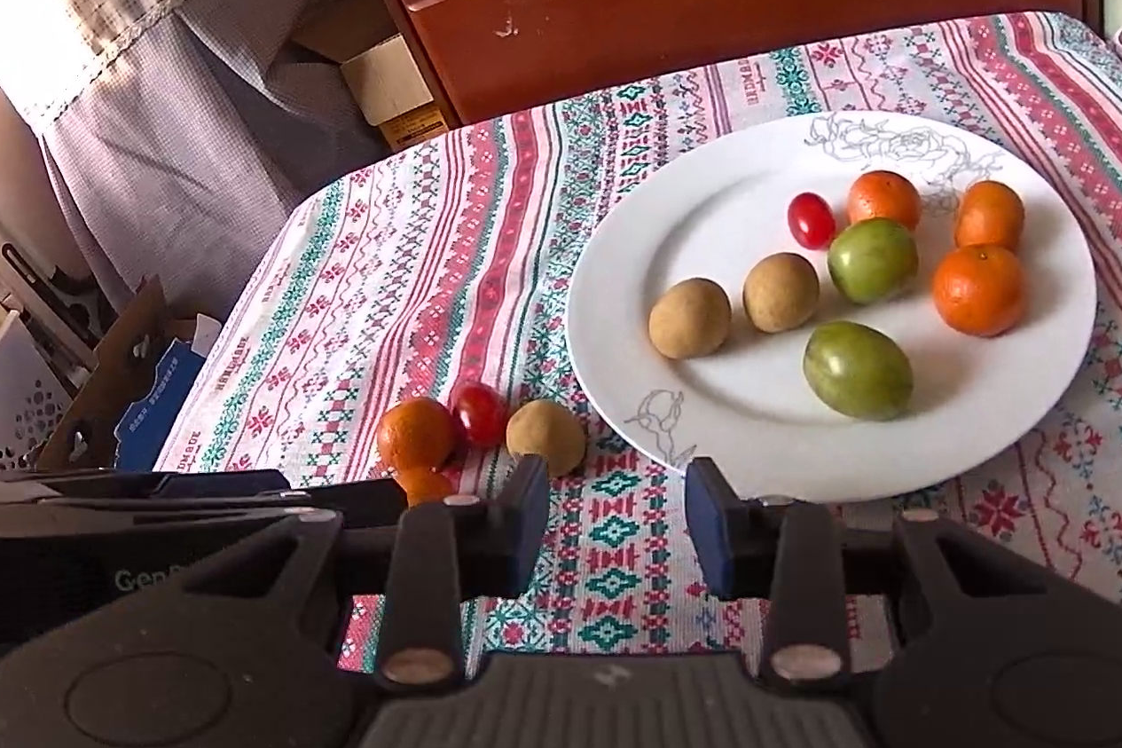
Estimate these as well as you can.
**After turning the printed photo 360 degrees, which side of the red cherry tomato @ x=479, y=410 is the kiwi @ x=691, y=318 on, left or right?**
Right.

**Assuming the lens faces south, is the red cherry tomato @ x=479, y=410 east or west of the kiwi?**
East.

